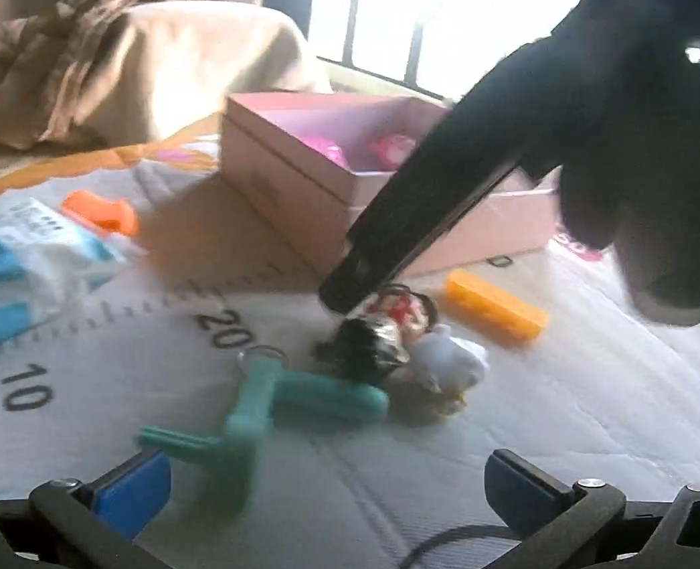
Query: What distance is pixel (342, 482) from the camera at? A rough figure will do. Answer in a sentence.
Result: The distance from the camera to pixel (342, 482) comes out to 172 millimeters.
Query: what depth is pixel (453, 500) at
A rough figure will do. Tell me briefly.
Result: Pixel (453, 500) sits 171 millimeters from the camera.
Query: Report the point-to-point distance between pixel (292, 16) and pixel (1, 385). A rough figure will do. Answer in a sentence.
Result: The segment joining pixel (292, 16) and pixel (1, 385) has a length of 1249 millimeters.
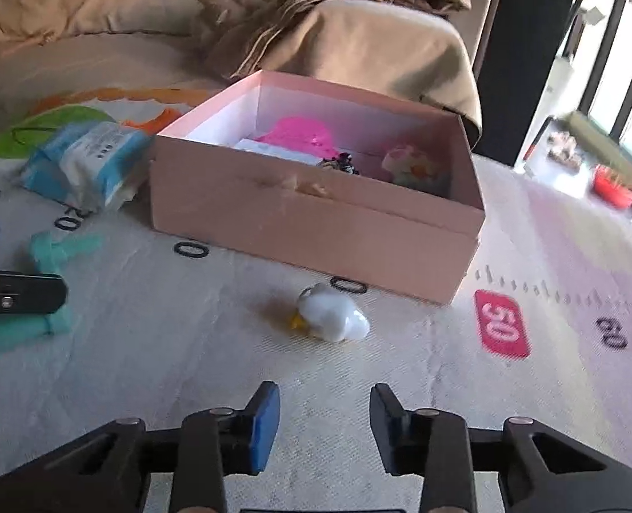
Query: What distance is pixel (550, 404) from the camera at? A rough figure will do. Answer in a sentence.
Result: The distance from the camera to pixel (550, 404) comes out to 202 millimeters.
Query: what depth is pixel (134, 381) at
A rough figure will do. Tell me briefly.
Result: Pixel (134, 381) sits 179 millimeters from the camera.
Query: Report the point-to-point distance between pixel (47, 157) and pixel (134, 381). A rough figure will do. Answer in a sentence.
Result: The segment joining pixel (47, 157) and pixel (134, 381) has a length of 187 millimeters.
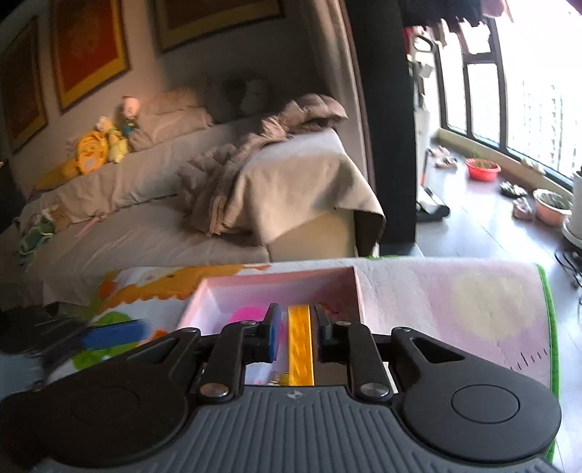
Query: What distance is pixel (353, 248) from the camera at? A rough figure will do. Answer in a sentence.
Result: The distance from the camera to pixel (353, 248) comes out to 688 millimeters.
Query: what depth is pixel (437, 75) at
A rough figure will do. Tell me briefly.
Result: Pixel (437, 75) sits 2760 millimeters from the camera.
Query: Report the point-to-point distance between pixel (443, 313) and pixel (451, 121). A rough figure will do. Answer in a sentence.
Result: The segment joining pixel (443, 313) and pixel (451, 121) has a length of 3580 millimeters.
